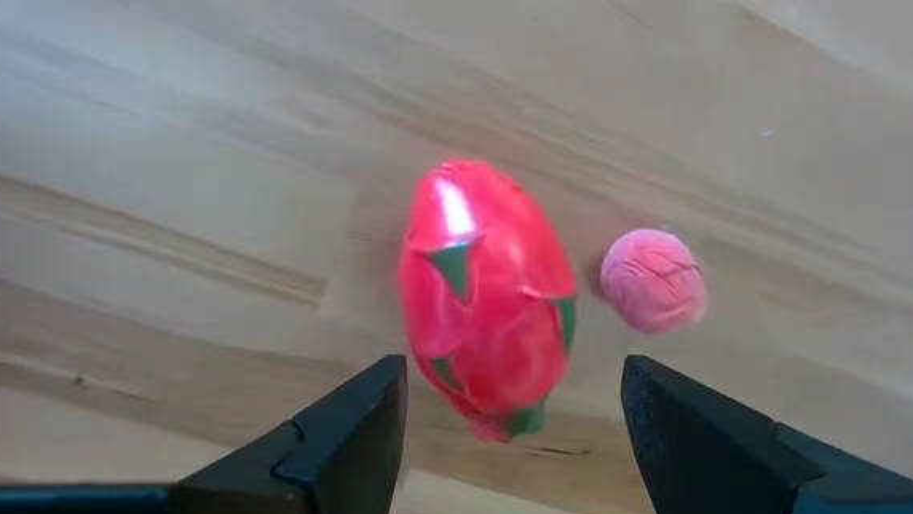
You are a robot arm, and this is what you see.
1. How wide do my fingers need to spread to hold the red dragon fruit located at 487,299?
About 4.4cm.
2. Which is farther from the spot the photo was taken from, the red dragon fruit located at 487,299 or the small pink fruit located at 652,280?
The small pink fruit.
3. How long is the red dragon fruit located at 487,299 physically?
About 7.4cm.
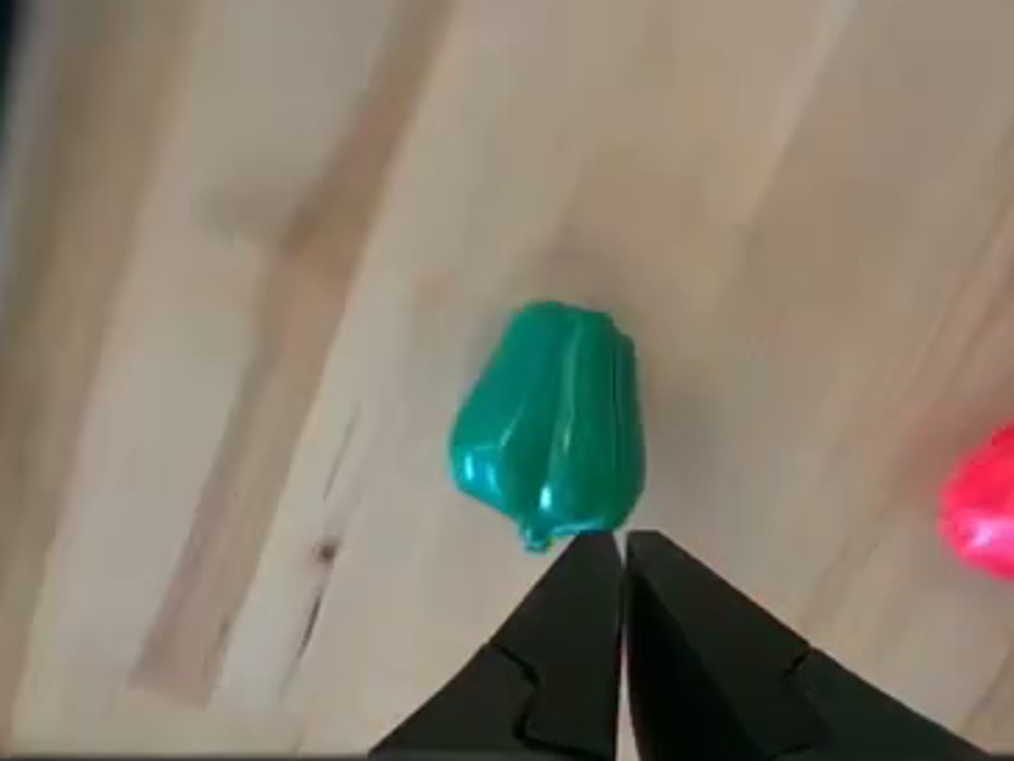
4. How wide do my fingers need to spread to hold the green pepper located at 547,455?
About 4.5cm.
